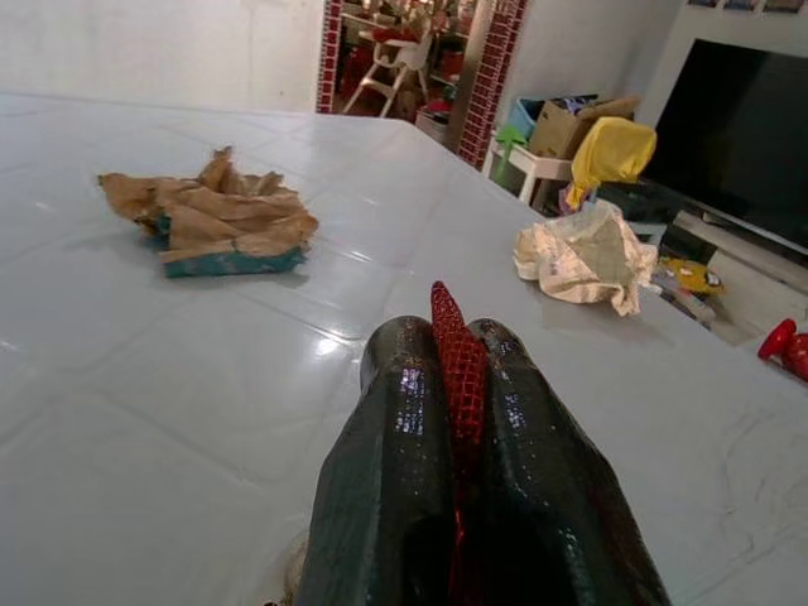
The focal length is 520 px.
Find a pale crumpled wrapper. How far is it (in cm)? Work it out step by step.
Position in the image: (583, 258)
Edges: (518, 233), (654, 269)
Apparent size = sqrt((654 - 518)^2 + (269 - 233)^2) = 141 px
Physical size ≈ 11.7 cm
Distance from the camera = focal length * physical size / apparent size = 520 * 11.7 / 141 = 43.1 cm
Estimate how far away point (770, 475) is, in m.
0.290
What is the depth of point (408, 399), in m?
0.063
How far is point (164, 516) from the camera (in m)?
0.197
